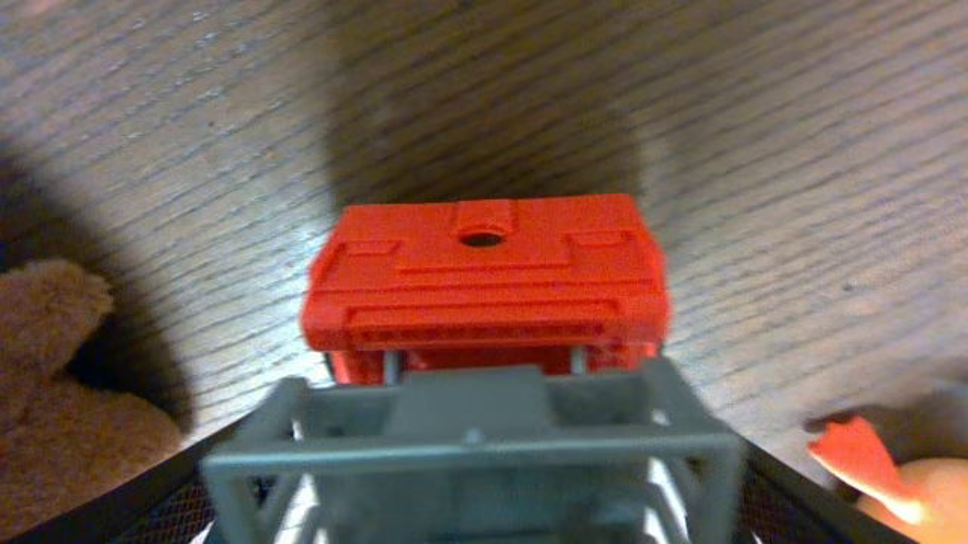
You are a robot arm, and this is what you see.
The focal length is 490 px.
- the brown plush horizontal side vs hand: left
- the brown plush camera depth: 10.9 centimeters
